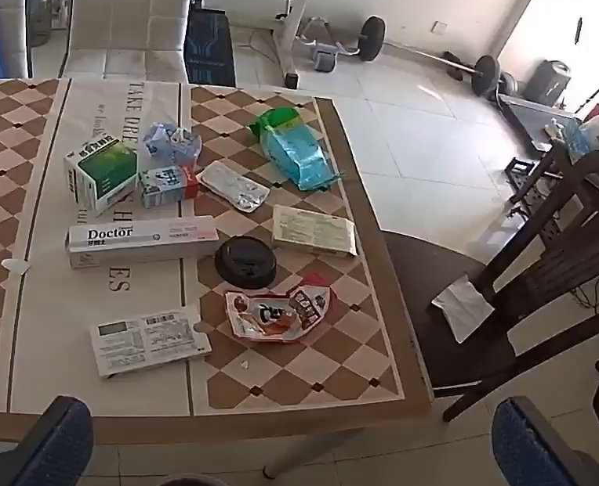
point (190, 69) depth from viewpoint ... 79.5 inches
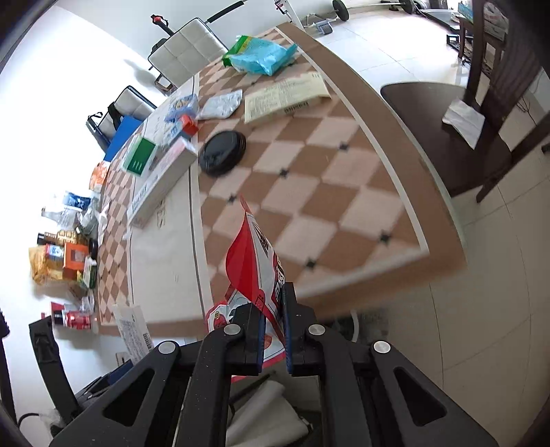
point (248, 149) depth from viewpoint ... 12.6 inches
